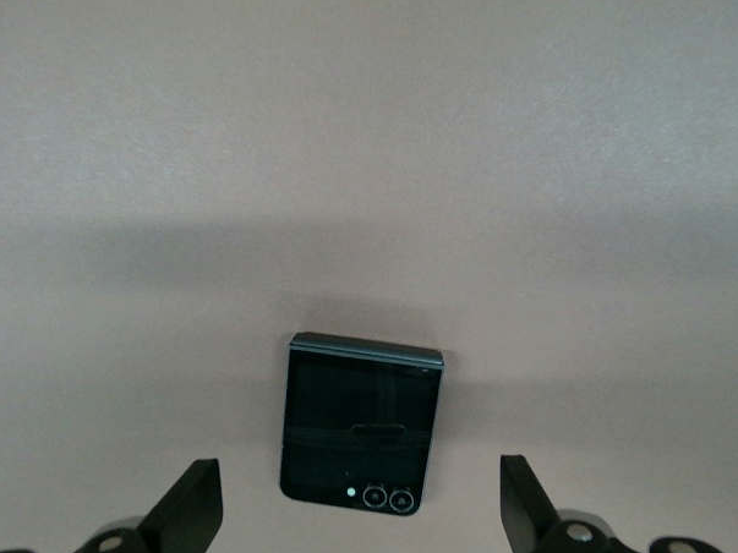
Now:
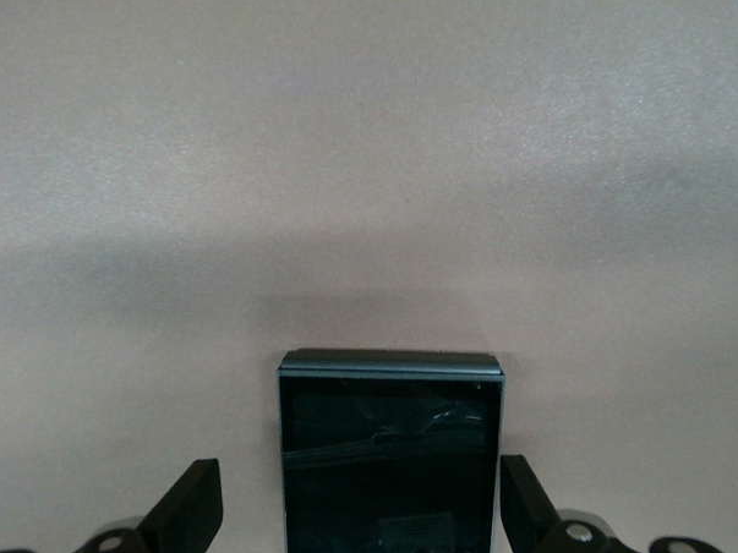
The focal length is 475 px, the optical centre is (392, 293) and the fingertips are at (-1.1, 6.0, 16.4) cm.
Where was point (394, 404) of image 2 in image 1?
[368, 378]
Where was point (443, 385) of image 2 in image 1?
[402, 368]
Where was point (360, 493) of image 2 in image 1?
[337, 437]
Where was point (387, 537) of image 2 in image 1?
[352, 470]
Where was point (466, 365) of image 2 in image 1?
[420, 356]
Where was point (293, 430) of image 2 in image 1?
[295, 388]
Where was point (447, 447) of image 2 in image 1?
[400, 411]
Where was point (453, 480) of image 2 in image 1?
[402, 434]
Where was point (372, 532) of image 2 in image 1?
[342, 466]
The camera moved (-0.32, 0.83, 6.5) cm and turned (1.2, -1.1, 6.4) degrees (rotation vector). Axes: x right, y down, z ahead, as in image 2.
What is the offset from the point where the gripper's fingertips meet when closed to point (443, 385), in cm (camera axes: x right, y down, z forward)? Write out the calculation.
Same point in image 1: (402, 368)
Lens distortion: small
Corrected for the turn = (402, 368) rotated by (-1.2, 1.1, -6.4) degrees = (420, 376)
Disparity in x = 420 - 443 = -23 px
Pixels from centre = 420 - 392 = 28 px
Depth = (focal length * move right - pixels from centre * move ahead) / disparity = (475 * (-0.32) - 28 * 6.5) / (-23) = (-152 - 182) / (-23) = -334 / (-23) = 14.5 cm
Right of the camera = (x - centre x) * depth / focal length = (443 - 392) * 14.5 / 475 = 1.6 cm
Down from the camera = (y - centre y) * depth / focal length = (385 - 293) * 14.5 / 475 = 2.8 cm
From the fingertips = (right, down, depth) - fingertips = (1.6, 2.8, 14.5) - (-1.1, 6.0, 16.4) = (2.7, -3.2, -1.9) cm
Between the fingers? no
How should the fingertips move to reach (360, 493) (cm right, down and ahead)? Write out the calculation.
Same point in image 1: (337, 437)
Lens distortion: small
Corrected for the turn = (337, 437) rotated by (-1.2, 1.1, -6.4) degrees = (363, 452)
Disparity in y = 452 - 493 = -41 px
Pixels from centre = 452 - 293 = 159 px
Depth = (focal length * move down - pixels from centre * move ahead) / disparity = (475 * 0.83 - 159 * 6.5) / (-41) = (394.25 - 1033.5) / (-41) = -639.25 / (-41) = 15.6 cm
Right of the camera = (x - centre x) * depth / focal length = (360 - 392) * 15.6 / 475 = -1.1 cm
Down from the camera = (y - centre y) * depth / focal length = (493 - 293) * 15.6 / 475 = 6.6 cm
From the fingertips = (right, down, depth) - fingertips = (-1.1, 6.6, 15.6) - (-1.1, 6.0, 16.4) = (0.0, 0.6, -0.8) cm
Between the fingers? yes
